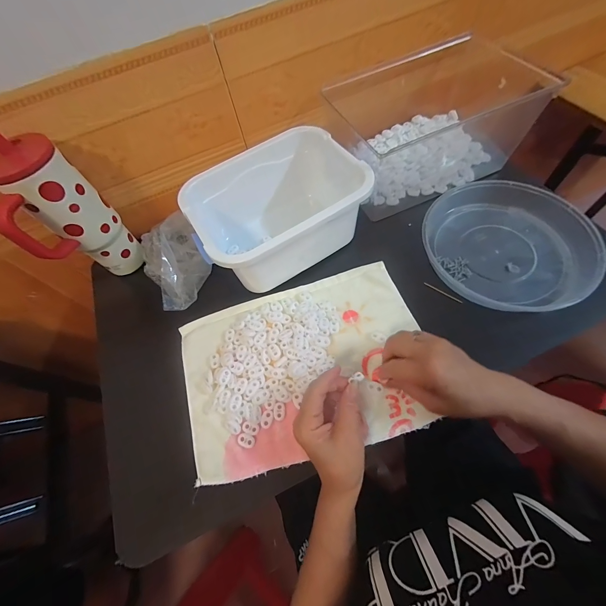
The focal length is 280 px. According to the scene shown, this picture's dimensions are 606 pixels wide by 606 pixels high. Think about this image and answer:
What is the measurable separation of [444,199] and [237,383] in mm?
427

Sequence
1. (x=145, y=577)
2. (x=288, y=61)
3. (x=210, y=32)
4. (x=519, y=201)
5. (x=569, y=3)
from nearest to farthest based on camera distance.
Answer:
(x=210, y=32) → (x=288, y=61) → (x=519, y=201) → (x=569, y=3) → (x=145, y=577)

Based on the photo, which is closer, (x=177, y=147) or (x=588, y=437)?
(x=588, y=437)

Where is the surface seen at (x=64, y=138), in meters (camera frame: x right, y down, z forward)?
(-0.335, -0.231, 0.399)

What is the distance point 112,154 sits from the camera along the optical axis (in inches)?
17.11

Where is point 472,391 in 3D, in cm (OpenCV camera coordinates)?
(17.3, 9.1, 29.0)

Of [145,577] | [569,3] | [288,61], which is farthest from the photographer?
[145,577]

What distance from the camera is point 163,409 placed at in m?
0.489

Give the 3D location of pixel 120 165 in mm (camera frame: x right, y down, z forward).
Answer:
(-289, -217, 449)

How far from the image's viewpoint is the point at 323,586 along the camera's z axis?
30.3cm

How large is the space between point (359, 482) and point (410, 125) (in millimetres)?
622

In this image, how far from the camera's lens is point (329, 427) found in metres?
0.305

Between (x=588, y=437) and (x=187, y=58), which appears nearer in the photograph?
(x=588, y=437)

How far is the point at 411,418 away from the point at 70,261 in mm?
719

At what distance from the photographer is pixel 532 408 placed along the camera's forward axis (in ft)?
0.949

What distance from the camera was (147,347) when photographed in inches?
19.83

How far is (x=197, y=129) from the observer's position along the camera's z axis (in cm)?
45.4

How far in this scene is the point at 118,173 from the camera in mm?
459

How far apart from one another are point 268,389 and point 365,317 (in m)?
0.172

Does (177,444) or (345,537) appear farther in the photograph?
(177,444)

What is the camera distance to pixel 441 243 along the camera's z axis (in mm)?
457

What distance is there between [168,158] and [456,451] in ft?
2.218

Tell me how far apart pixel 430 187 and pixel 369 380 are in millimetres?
375
